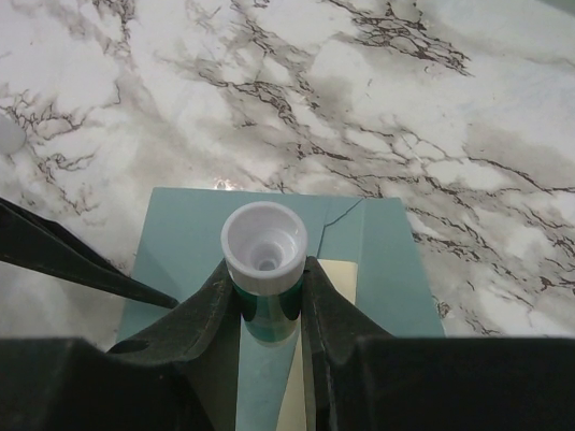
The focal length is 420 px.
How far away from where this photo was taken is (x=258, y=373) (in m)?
0.182

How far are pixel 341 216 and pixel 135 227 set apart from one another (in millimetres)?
106

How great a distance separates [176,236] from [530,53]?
0.198 meters

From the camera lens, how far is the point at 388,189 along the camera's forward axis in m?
0.198

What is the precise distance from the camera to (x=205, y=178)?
0.219 metres

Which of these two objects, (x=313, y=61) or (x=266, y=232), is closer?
(x=266, y=232)

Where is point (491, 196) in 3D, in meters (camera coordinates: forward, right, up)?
(0.187, 0.091, 0.009)

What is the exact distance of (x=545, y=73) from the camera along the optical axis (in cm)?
20.0

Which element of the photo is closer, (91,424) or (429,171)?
(91,424)

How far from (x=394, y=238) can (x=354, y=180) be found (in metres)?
0.034

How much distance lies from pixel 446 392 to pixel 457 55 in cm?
21.8

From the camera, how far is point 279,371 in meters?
0.181

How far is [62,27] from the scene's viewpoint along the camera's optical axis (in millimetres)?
278

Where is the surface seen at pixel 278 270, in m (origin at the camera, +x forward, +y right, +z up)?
(0.105, -0.002, -0.014)

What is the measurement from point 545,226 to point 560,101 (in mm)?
63

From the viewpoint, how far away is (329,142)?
8.33 inches

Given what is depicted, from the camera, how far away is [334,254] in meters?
0.193

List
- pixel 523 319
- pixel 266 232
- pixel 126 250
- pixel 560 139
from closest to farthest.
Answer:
1. pixel 266 232
2. pixel 523 319
3. pixel 560 139
4. pixel 126 250

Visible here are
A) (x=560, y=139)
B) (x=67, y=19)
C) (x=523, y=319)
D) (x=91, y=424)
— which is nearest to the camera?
(x=91, y=424)

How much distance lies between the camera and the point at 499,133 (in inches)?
7.70

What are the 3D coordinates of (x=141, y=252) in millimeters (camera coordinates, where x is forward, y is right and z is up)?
(212, -73, -18)

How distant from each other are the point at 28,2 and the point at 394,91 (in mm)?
265

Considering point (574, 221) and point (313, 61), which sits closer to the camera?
point (574, 221)
